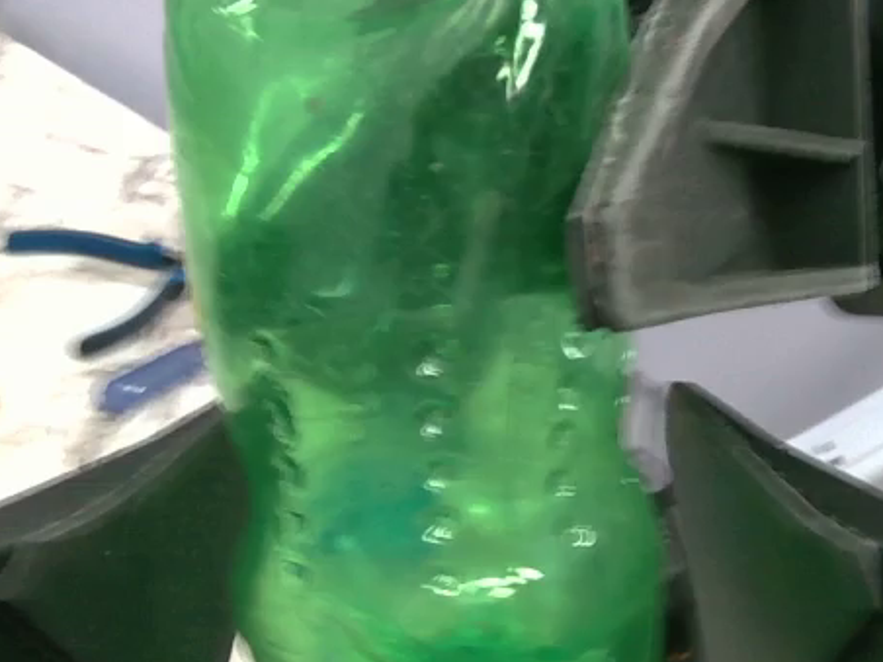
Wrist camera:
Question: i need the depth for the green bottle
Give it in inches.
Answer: 3.3 in

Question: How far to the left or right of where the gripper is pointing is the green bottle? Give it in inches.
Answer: Left 0.2 in

